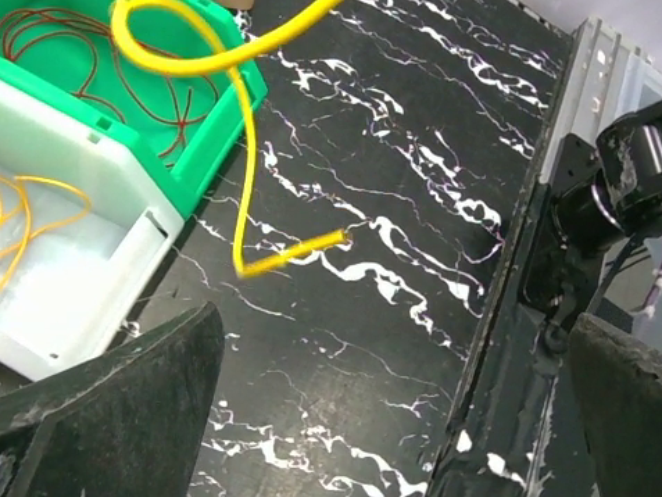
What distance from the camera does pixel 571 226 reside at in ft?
1.62

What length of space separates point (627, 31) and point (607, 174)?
0.32 m

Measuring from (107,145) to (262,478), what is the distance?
8.27 inches

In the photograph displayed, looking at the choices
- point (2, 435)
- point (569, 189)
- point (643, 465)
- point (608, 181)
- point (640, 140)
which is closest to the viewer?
point (2, 435)

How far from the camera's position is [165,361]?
4.70 inches

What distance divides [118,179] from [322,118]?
0.621ft

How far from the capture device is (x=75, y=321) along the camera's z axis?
0.33 meters

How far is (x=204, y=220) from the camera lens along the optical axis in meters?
0.42

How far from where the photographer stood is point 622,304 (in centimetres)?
51.2

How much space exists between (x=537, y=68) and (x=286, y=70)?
0.899ft

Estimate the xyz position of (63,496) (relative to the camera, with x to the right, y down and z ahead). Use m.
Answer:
(-0.036, 0.033, 0.085)

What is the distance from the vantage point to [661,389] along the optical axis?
3.57 inches

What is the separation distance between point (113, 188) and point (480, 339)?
0.28m

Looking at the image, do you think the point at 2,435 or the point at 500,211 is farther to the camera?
the point at 500,211

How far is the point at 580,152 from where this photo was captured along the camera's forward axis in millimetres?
563

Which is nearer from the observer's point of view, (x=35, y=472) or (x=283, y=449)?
(x=35, y=472)

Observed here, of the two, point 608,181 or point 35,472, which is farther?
point 608,181

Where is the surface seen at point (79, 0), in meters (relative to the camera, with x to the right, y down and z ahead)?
(-0.167, -0.167, 0.422)

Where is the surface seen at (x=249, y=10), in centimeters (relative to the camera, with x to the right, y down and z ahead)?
(-6.6, -19.5, 50.3)

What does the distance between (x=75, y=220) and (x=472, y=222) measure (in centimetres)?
29.4

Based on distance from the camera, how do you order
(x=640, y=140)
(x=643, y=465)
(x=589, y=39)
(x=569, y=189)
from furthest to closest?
1. (x=589, y=39)
2. (x=569, y=189)
3. (x=640, y=140)
4. (x=643, y=465)

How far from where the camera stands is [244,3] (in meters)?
0.49

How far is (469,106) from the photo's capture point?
1.791ft
